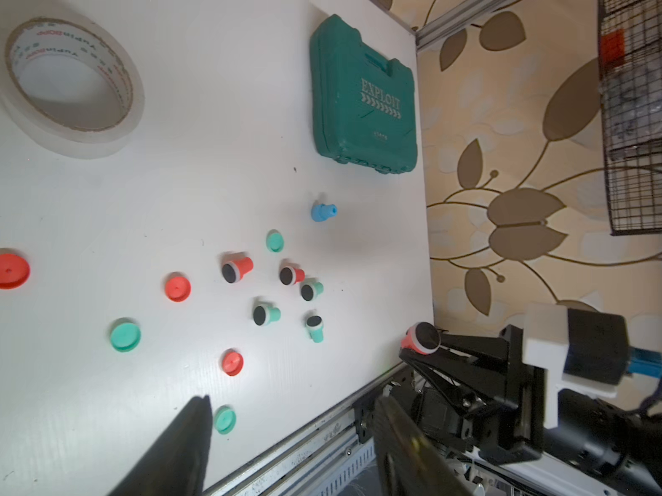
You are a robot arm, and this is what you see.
For a person standing where the camera is and facing the same way, which hand, left or right, is farther from the tape roll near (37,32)? Format: JSON
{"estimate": "right"}
If the items were numbered upward starting from the bottom of the picture, which of the tape roll or the red round cap near (6,272) gets the larger number? Format: JSON
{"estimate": "the tape roll"}
